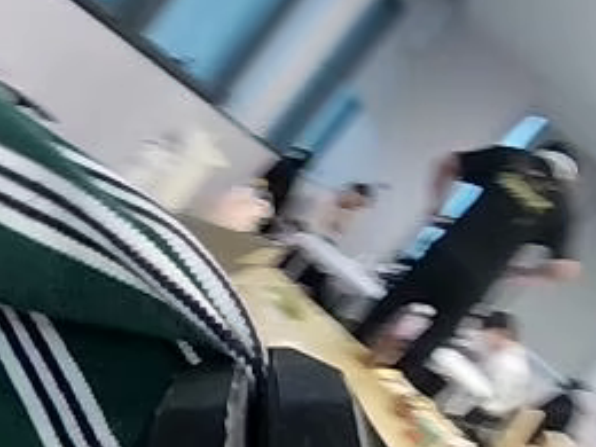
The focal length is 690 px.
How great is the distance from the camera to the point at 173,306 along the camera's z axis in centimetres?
9.2

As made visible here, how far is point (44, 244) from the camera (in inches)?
3.55

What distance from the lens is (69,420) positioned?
0.316ft

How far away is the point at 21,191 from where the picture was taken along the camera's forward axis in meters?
0.09

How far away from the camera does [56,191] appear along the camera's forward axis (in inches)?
3.56

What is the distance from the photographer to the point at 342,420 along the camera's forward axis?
0.07 metres
